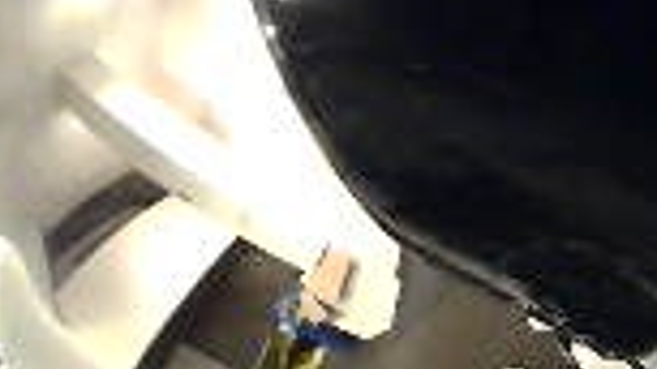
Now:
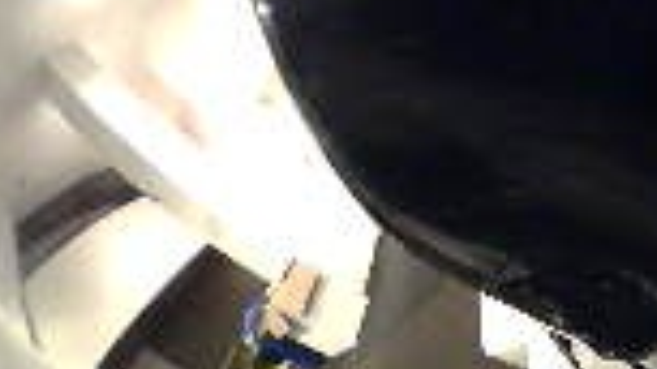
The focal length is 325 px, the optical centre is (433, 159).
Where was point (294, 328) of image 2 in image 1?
[330, 313]
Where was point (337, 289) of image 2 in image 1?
[370, 274]
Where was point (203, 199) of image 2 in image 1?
[232, 195]
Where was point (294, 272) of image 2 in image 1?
[327, 259]
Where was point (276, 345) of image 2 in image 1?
[312, 331]
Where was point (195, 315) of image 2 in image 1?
[229, 308]
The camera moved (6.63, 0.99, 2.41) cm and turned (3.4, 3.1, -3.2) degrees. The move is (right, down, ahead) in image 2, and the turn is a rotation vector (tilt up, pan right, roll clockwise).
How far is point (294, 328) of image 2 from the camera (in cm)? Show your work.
Same point in image 1: (330, 313)
Lens distortion: too large to triangulate
Depth by eye: about 220.1 cm
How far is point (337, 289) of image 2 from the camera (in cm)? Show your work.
Same point in image 1: (370, 274)
Lens distortion: too large to triangulate
Depth by eye: about 258.4 cm
